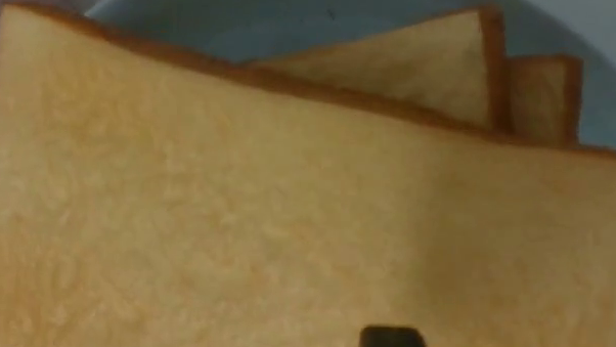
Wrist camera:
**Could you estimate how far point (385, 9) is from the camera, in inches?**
8.0

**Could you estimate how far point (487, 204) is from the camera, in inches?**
5.9

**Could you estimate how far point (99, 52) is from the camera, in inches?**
6.6

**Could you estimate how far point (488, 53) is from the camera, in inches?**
6.4

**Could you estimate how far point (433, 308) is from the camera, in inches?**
6.1

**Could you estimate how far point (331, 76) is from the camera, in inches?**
6.9

